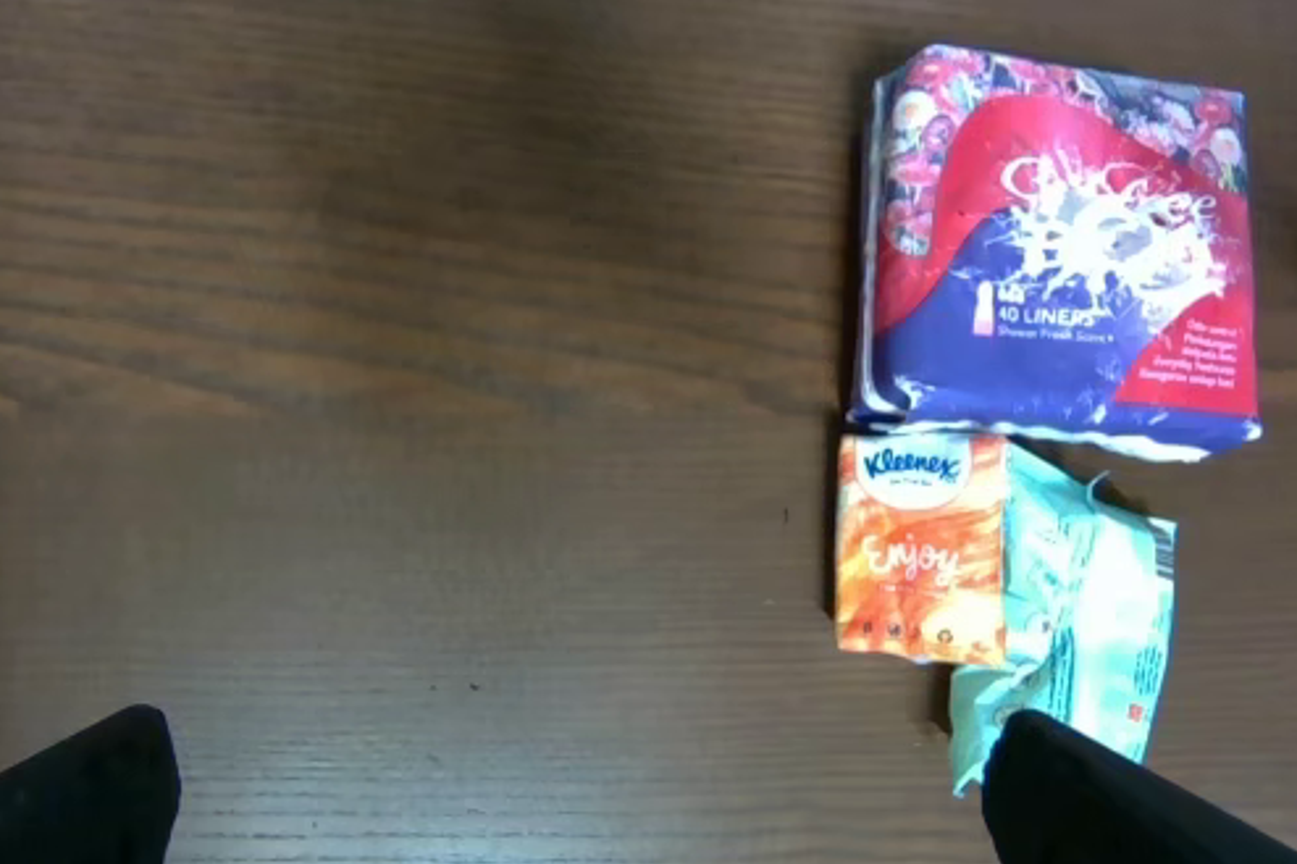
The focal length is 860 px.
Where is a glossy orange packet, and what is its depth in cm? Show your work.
Location: (922, 481)
Edges: (918, 659), (925, 433)
Span in pixels = sqrt((925 - 918)^2 + (659 - 433)^2) = 226 px
True span: about 7.4 cm
Distance from the camera = focal length * true span / span in pixels = 860 * 7.4 / 226 = 28.2 cm
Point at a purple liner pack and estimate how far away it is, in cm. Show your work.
Location: (1056, 284)
Edges: (864, 241), (1250, 265)
Span in pixels = sqrt((1250 - 864)^2 + (265 - 241)^2) = 387 px
True span: about 12.5 cm
Distance from the camera = focal length * true span / span in pixels = 860 * 12.5 / 387 = 27.8 cm
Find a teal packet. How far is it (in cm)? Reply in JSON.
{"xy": [1090, 555], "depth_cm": 28.5}
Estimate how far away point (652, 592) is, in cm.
29.7
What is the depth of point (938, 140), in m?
0.268
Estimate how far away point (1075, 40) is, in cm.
34.1
